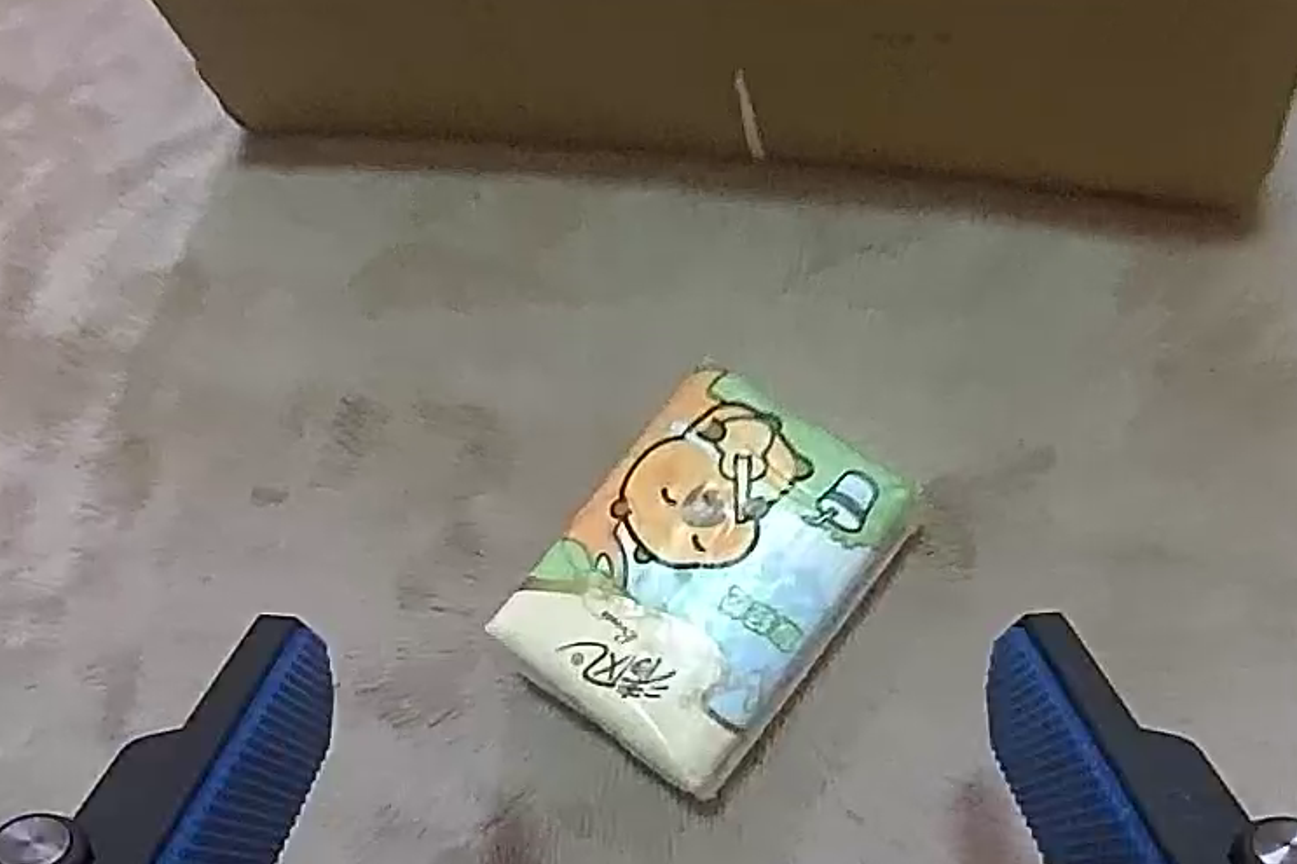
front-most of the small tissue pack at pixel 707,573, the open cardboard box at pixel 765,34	The small tissue pack
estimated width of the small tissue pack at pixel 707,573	2.5 inches
